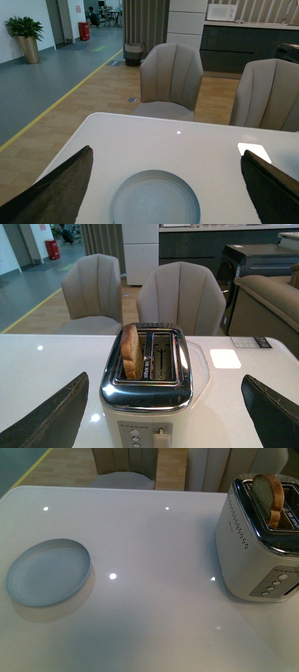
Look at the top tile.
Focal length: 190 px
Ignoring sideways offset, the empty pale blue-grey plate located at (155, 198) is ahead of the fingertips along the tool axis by twenty-two centimetres.
